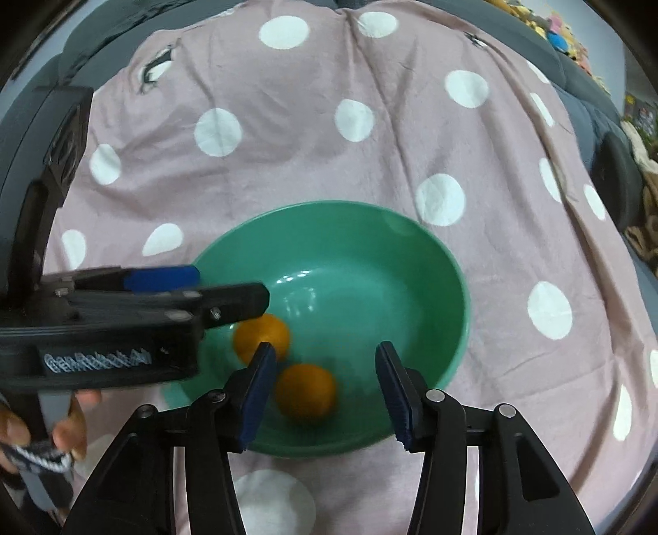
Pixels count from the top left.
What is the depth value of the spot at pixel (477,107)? 244 mm
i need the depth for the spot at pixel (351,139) 333 mm
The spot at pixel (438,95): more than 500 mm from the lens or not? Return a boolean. false
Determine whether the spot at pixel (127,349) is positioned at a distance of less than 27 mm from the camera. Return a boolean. false
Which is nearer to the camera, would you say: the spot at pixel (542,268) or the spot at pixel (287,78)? the spot at pixel (542,268)
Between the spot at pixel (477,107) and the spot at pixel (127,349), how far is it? 420 mm
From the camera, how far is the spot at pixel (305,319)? 226 mm
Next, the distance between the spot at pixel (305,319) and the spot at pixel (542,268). 282 mm
